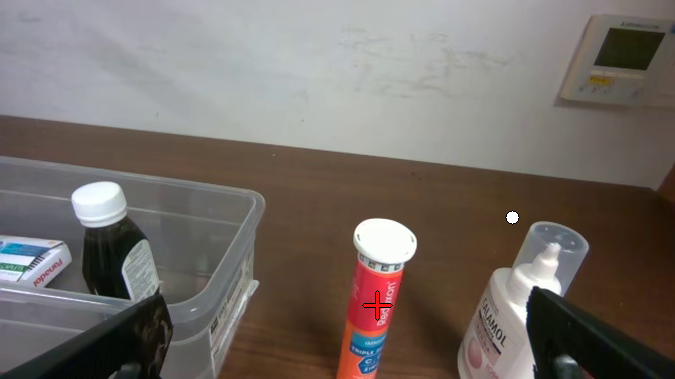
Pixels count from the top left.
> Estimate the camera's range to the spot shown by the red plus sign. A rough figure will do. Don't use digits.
nineteen centimetres
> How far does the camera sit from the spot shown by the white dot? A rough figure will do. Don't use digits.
forty-nine centimetres
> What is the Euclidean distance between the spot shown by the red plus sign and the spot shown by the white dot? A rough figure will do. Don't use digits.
thirty-eight centimetres
